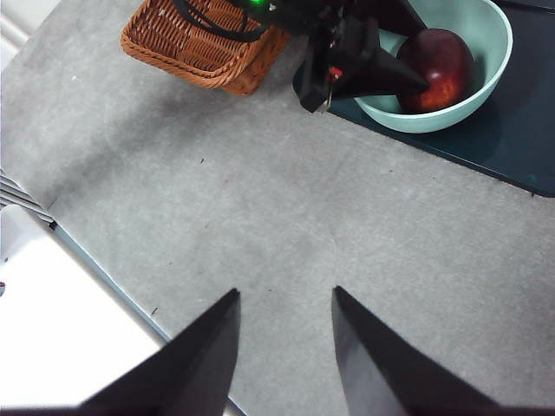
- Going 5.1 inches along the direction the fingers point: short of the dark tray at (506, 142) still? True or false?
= true
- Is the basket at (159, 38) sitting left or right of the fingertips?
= left
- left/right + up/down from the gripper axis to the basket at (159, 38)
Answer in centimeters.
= left 15.0, up 9.0
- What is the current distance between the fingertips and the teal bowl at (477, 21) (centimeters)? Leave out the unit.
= 28.3
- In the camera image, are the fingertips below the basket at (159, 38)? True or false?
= true
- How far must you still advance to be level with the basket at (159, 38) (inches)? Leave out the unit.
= 16.1
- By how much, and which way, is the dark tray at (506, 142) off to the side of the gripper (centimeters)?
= right 16.8
